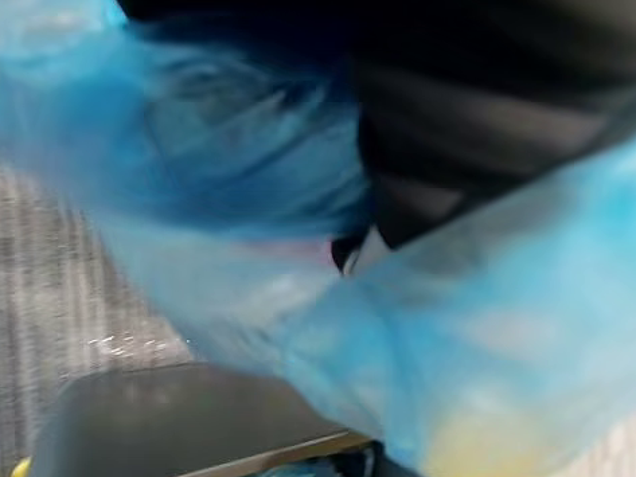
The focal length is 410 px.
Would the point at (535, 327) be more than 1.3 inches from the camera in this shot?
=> Yep.
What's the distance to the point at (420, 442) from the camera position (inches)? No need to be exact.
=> 3 inches.
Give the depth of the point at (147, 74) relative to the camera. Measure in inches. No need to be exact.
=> 3 inches.
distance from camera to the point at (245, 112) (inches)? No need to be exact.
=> 3 inches.
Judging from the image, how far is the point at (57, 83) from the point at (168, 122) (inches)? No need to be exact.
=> 1 inch.
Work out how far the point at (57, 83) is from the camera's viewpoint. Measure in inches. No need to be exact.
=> 3 inches.
